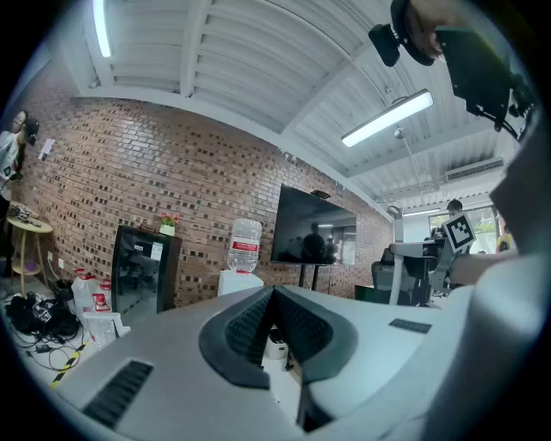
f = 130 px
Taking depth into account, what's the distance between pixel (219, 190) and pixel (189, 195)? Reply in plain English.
Looks like 1.0 feet.
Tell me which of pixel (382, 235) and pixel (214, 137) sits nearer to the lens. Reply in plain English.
Pixel (214, 137).
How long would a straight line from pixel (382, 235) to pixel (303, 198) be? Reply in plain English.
Straight line: 13.5 feet.
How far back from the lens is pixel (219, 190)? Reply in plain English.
Depth: 4.3 feet.
